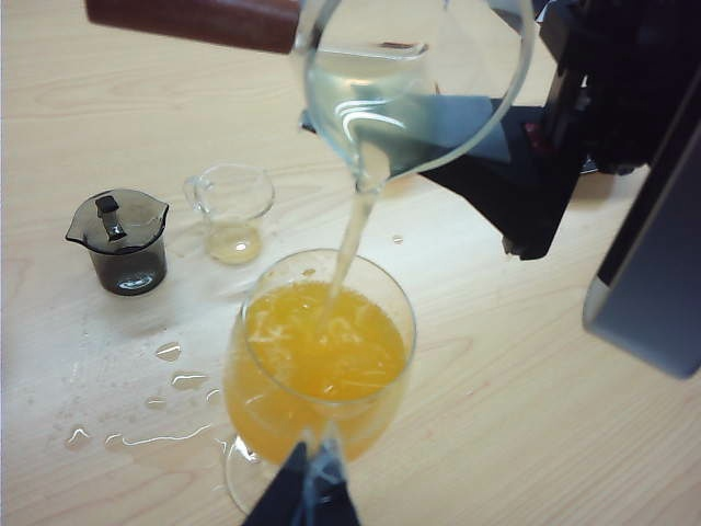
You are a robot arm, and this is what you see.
Laterally, the brown stubby handle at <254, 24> lies away from the gripper tips by 0.016 m to the left.
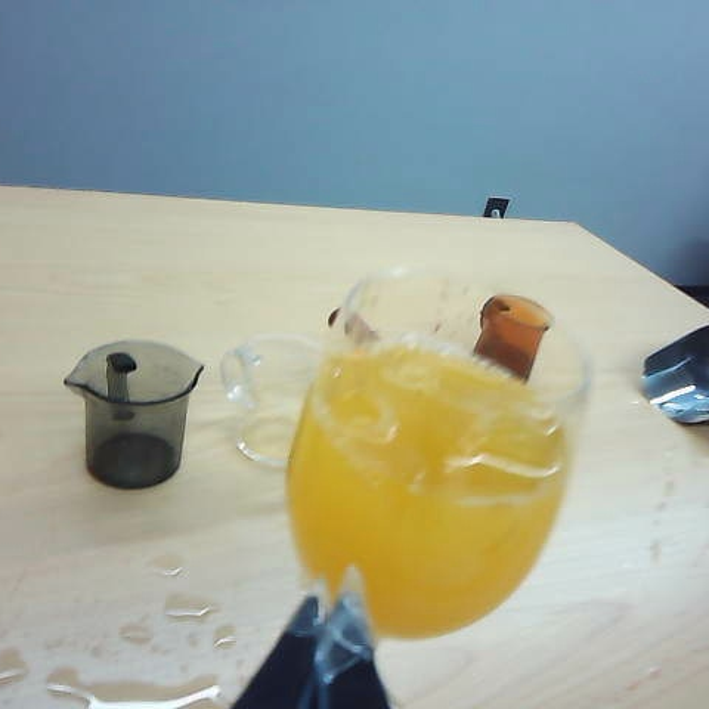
Laterally, the measuring cup at <133, 383> lies away from the gripper tips by 0.138 m to the left.
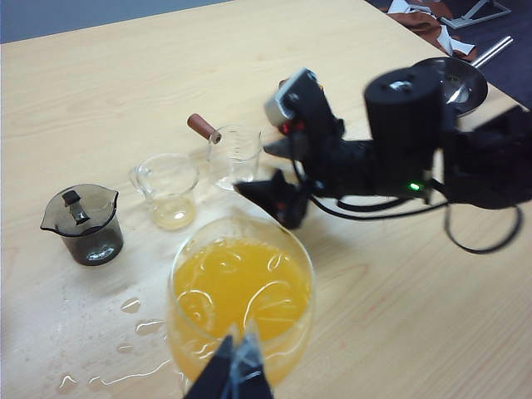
Laterally, the brown stubby handle lies away from the gripper tips by 0.087 m to the left.
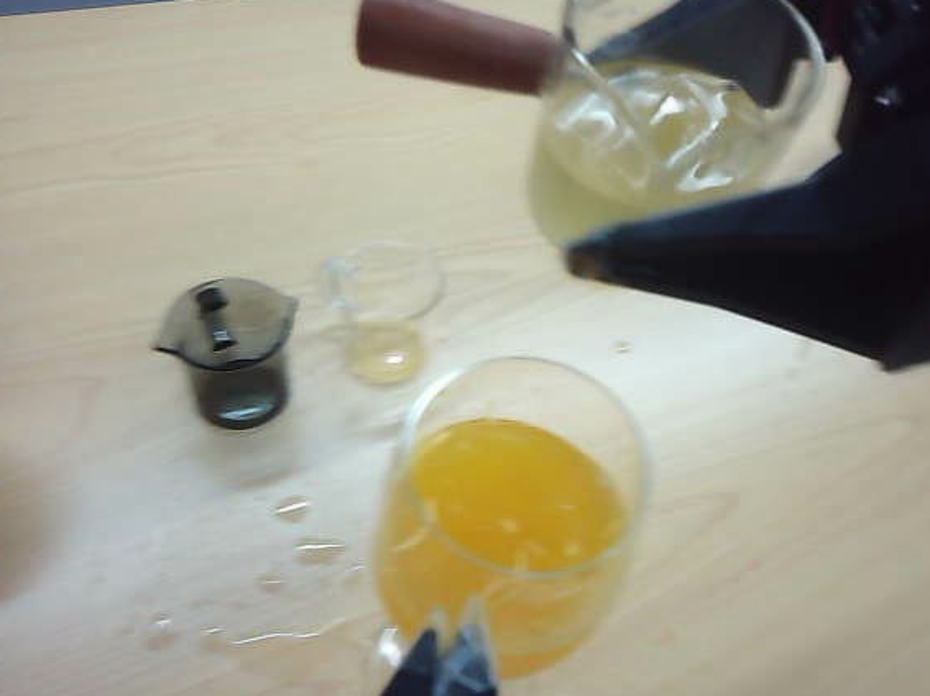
Laterally, the brown stubby handle lies away from the gripper tips by 0.016 m to the left.
